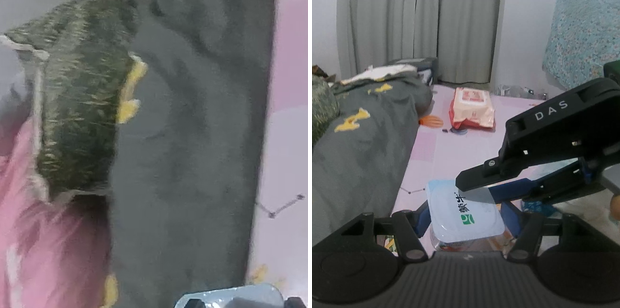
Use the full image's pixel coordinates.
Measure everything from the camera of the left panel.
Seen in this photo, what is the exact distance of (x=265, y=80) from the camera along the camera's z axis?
0.315m

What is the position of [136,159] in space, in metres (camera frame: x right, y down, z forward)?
(-0.015, 0.004, 0.360)

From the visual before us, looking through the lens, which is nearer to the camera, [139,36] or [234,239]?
[234,239]

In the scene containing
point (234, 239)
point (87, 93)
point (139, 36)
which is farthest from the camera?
point (87, 93)

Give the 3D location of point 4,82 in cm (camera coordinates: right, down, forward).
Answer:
(-91.7, -44.6, 241.6)

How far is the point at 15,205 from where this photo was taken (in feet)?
1.922

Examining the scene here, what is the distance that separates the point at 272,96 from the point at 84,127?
265 millimetres

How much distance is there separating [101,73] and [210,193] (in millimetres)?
303

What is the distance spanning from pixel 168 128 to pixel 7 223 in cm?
34.6

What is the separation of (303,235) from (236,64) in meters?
0.146

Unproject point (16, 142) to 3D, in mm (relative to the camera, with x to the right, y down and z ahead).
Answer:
(-278, -29, 816)

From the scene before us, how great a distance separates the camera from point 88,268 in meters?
0.454

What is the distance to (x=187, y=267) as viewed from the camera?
0.301 meters

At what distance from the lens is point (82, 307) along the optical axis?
422 millimetres

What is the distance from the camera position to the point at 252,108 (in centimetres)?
30.9

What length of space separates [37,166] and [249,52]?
27.4 cm

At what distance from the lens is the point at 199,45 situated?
34.3 cm

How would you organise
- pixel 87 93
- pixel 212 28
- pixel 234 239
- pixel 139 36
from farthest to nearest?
1. pixel 87 93
2. pixel 139 36
3. pixel 212 28
4. pixel 234 239

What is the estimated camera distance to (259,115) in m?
0.307

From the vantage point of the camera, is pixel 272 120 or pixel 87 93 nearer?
pixel 272 120

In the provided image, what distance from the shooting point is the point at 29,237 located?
50.1cm
